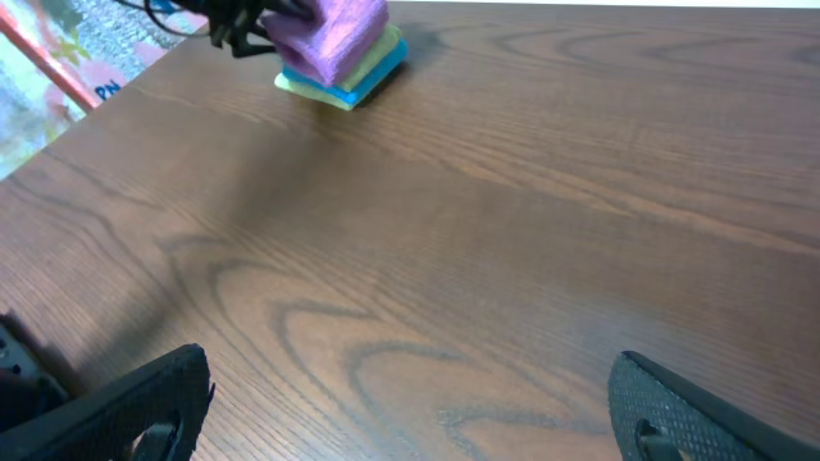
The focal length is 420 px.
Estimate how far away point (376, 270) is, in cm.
40.3
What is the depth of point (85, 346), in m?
0.446
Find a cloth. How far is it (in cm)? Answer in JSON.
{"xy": [323, 45], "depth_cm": 50.3}
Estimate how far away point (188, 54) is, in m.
0.849
